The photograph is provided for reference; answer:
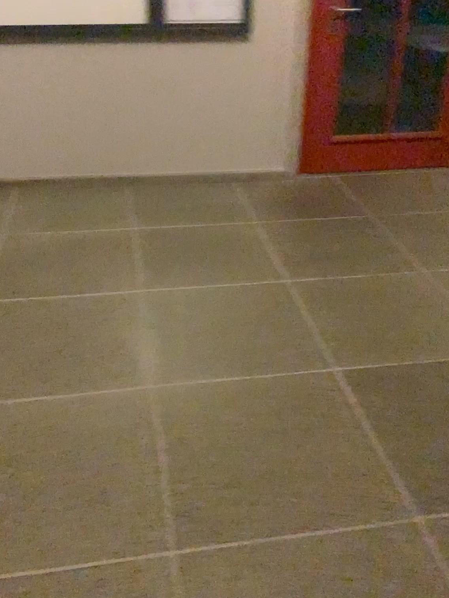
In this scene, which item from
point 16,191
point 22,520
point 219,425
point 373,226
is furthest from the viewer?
point 16,191

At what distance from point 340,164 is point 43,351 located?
2559 mm

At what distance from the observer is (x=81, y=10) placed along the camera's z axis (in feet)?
11.2

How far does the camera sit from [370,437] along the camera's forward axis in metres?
2.01

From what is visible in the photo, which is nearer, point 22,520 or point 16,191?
point 22,520

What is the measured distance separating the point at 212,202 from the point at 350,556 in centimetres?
246

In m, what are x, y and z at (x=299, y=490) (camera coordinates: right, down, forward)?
(0.21, 0.55, 1.82)

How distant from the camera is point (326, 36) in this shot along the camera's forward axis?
377 centimetres

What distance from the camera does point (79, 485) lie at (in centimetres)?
182

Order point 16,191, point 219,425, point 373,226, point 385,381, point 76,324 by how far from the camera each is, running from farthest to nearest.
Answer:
point 16,191 → point 373,226 → point 76,324 → point 385,381 → point 219,425

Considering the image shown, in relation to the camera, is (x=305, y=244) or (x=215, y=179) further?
(x=215, y=179)

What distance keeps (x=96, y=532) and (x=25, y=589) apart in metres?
0.22

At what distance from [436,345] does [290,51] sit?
212cm

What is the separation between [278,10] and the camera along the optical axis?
3.61m

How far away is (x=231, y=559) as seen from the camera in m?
1.61

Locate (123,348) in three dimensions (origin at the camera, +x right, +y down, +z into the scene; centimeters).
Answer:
(-38, 19, 242)

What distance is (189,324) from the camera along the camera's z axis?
2.58m

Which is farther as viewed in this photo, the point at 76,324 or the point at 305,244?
the point at 305,244

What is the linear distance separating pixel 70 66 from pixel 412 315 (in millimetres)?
2357

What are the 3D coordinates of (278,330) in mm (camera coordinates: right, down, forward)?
(218, 128, 2551)

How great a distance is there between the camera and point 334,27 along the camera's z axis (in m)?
3.77

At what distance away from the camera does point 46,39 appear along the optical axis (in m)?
3.48

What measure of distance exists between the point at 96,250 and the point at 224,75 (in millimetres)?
1394
